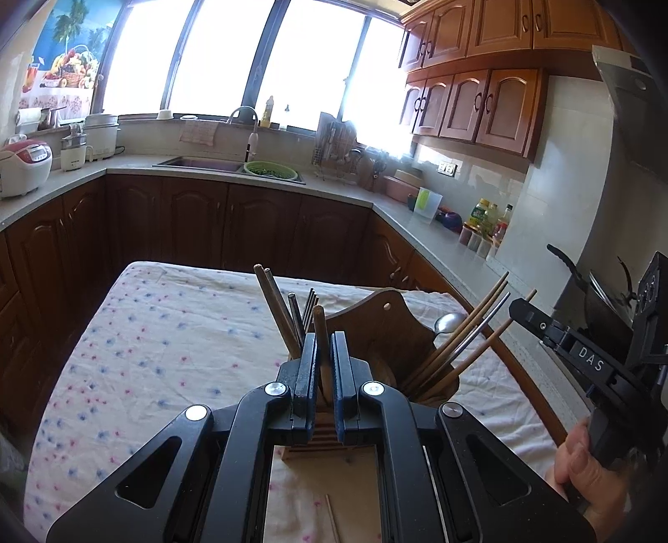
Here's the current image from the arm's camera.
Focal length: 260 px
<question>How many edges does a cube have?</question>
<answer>A cube has 12 edges.</answer>
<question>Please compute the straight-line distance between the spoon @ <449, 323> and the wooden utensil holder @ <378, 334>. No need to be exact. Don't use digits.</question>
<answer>eight centimetres</answer>
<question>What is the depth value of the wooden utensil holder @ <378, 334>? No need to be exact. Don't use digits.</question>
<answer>twenty-two centimetres</answer>
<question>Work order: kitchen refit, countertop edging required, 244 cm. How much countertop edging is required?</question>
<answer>The work order calls for 244 cm of countertop edging.</answer>
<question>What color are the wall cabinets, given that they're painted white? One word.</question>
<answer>Brown</answer>
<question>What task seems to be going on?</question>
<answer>Someone seems to be using a gripper to handle utensils in a holder on the table.</answer>
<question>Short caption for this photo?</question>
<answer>Gripper over kitchen utensils</answer>
